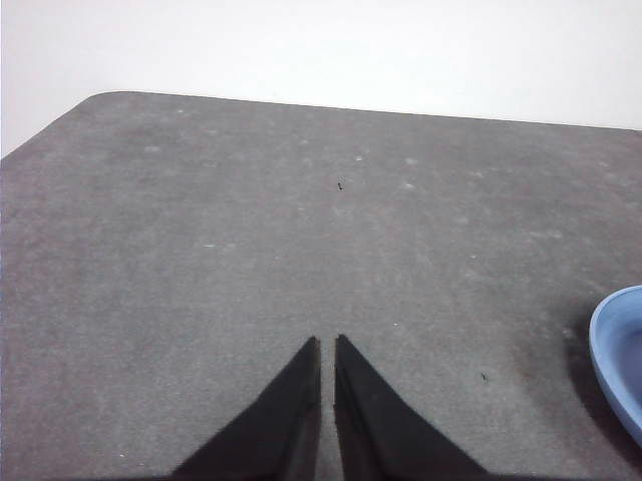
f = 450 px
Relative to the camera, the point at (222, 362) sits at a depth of 27 centimeters.
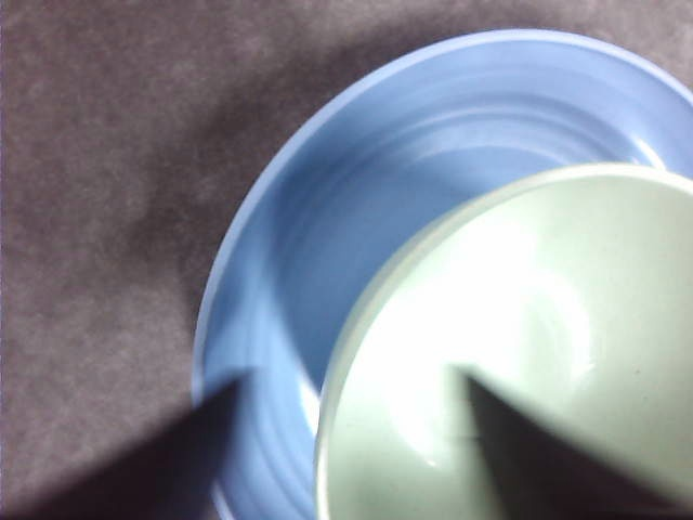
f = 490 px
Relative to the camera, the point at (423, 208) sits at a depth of 16 centimeters.
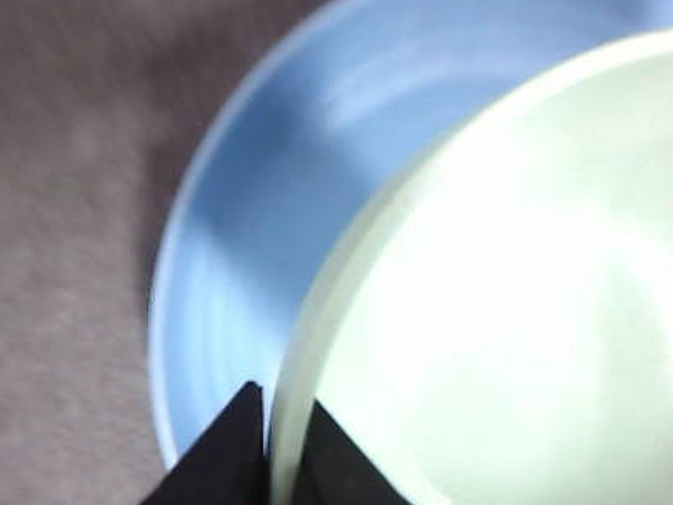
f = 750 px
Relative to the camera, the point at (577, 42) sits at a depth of 22 centimeters.
